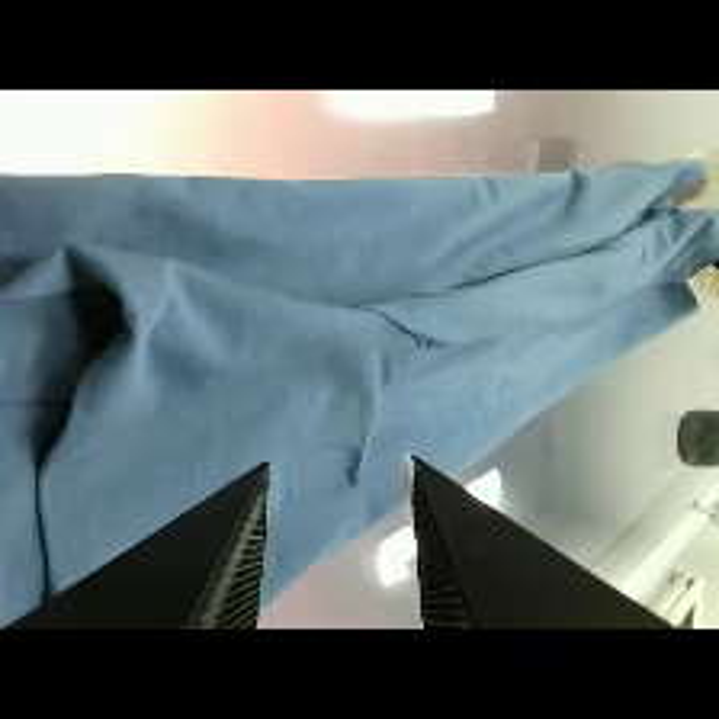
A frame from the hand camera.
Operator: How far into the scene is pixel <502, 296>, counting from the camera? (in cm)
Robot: Roughly 45.8 centimeters.
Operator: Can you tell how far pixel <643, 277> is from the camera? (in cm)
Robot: Roughly 59.8 centimeters.
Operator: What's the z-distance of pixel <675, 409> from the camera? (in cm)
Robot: I'd estimate 86.3 centimeters.
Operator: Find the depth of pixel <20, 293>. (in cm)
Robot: Roughly 27.3 centimeters from the viewpoint.
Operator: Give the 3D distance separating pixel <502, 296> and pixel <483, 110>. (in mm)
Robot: roughly 126 millimeters
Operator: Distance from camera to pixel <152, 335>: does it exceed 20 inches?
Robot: no
